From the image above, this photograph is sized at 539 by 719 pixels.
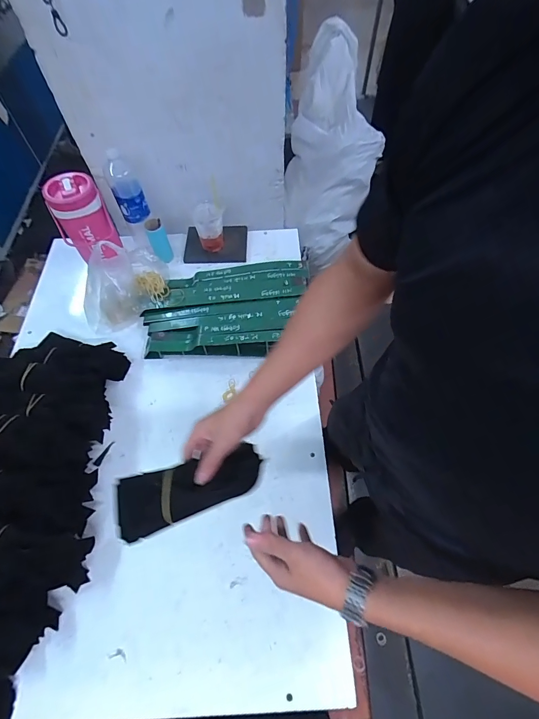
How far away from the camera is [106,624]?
667mm

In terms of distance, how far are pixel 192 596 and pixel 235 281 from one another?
29.61 inches

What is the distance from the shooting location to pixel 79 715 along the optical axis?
1.964 ft

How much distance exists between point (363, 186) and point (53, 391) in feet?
4.053

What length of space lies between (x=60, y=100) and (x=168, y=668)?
1435 mm

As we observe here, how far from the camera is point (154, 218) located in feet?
3.578

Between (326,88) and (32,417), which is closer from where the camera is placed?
(32,417)

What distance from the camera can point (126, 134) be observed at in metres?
1.066

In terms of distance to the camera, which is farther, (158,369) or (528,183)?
(158,369)

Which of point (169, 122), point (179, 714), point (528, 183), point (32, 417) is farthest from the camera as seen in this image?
point (169, 122)

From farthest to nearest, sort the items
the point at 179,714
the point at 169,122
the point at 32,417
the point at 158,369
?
1. the point at 169,122
2. the point at 158,369
3. the point at 32,417
4. the point at 179,714

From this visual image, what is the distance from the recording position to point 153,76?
948 mm

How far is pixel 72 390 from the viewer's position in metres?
0.804

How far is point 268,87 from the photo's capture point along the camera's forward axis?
1.122 metres

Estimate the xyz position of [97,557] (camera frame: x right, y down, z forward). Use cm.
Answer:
(-35.2, 40.5, 72.1)

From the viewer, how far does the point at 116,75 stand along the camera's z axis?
3.052ft

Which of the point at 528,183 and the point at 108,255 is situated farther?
the point at 108,255

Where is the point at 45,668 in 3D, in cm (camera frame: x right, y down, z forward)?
(-39.8, 55.0, 62.8)

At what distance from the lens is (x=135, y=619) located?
0.673 meters

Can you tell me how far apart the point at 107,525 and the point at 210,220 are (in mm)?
832

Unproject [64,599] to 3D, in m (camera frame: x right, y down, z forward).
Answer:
(-0.399, 0.466, 0.686)

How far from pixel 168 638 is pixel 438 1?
2.160 m

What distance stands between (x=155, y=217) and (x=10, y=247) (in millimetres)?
1582
